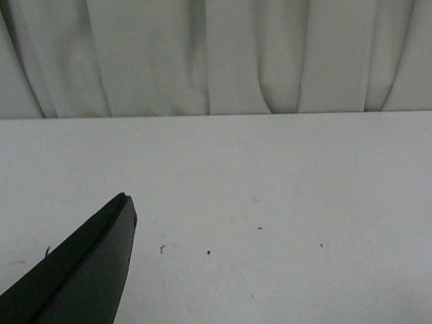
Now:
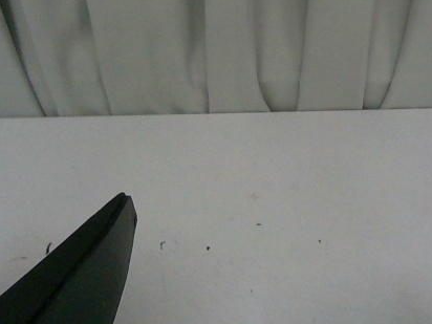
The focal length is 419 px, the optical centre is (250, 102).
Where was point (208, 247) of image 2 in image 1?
[208, 252]
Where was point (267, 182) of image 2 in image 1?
[268, 186]
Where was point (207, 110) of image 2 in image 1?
[207, 112]
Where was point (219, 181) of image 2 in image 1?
[220, 184]
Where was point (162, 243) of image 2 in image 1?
[162, 247]
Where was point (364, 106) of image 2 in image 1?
[365, 108]
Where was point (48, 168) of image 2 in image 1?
[48, 170]
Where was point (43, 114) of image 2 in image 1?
[42, 116]
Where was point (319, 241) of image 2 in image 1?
[320, 245]
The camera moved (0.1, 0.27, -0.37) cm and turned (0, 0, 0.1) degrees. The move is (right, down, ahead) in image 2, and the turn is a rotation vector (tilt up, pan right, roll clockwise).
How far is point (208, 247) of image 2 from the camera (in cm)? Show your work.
In image 1: (208, 252)
Lens distortion: small
Corrected for the turn = (208, 252) rotated by (0, 0, -0.1) degrees = (208, 252)
Shift in y = 252 - 247 = 5 px, too small to triangulate
Depth by eye ~ 40.9 cm
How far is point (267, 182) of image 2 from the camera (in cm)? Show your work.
In image 1: (268, 186)
Lens distortion: small
Corrected for the turn = (268, 186) rotated by (0, 0, -0.1) degrees = (268, 186)
Shift in y = 186 - 182 = 4 px, too small to triangulate
Depth by eye ~ 48.9 cm
